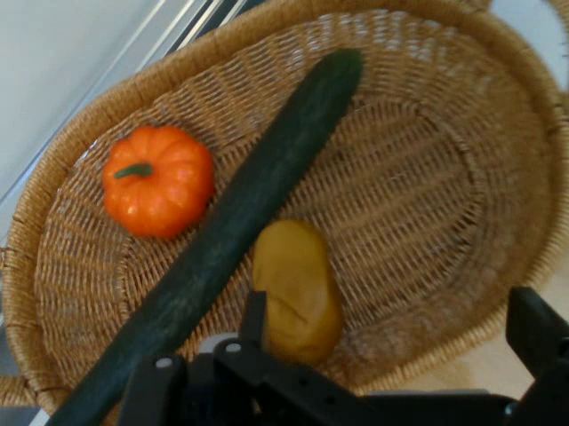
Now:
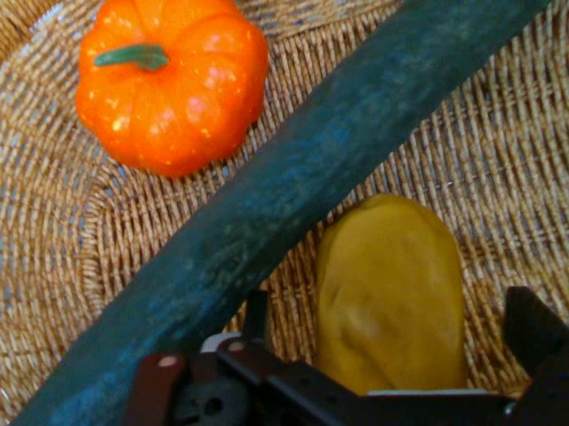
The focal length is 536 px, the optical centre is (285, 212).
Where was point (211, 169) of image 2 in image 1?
[189, 232]
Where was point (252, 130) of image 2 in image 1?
[211, 203]
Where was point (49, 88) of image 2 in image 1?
[84, 201]
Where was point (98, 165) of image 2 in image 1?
[120, 243]
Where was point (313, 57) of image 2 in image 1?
[240, 154]
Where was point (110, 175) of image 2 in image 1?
[128, 248]
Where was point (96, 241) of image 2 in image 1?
[125, 290]
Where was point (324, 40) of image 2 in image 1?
[245, 144]
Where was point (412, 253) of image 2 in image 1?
[297, 243]
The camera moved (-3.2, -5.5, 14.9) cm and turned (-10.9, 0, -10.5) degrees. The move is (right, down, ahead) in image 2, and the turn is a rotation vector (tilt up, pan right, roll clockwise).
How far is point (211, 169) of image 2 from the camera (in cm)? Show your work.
Same point in image 1: (189, 232)
Lens distortion: small
Corrected for the turn = (189, 232) rotated by (10.9, 0, 10.5) degrees = (195, 112)
Disparity in y = 112 - 169 = -57 px
Pixels from centre = 112 - 212 = -100 px
Depth = (focal length × move down - pixels from centre × move ahead) / disparity = (536 × (-5.5) - (-100) × 14.9) / (-57) = (-2948 - (-1490)) / (-57) = -1458 / (-57) = 25.6 cm
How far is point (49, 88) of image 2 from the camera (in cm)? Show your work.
Same point in image 1: (84, 201)
Lens distortion: small
Corrected for the turn = (84, 201) rotated by (10.9, 0, 10.5) degrees = (93, 60)
Disparity in x = 93 - 49 = 44 px
Pixels from centre = 93 - 285 = -192 px
Depth = (focal length × move right - pixels from centre × move ahead) / disparity = (536 × (-3.2) - (-192) × 14.9) / 44 = (-1715.2 - (-2860.8)) / 44 = 1145.6 / 44 = 26.0 cm
